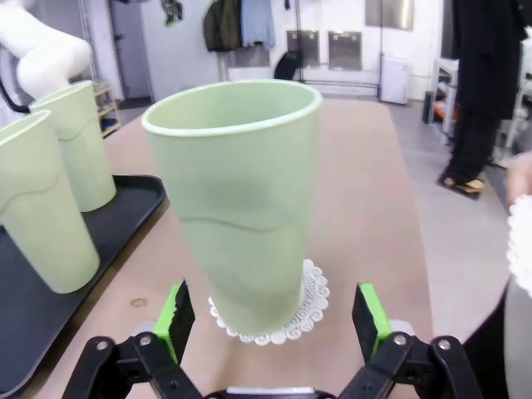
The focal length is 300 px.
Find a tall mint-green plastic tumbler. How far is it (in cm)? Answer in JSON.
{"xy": [233, 143], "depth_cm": 10.9}
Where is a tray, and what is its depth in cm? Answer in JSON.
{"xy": [36, 313], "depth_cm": 21.8}
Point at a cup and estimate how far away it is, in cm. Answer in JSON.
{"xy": [41, 218], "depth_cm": 19.6}
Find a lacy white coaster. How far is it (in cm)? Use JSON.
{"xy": [314, 291], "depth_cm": 23.5}
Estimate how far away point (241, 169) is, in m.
0.116
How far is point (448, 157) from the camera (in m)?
2.208
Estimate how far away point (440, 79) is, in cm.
255.7
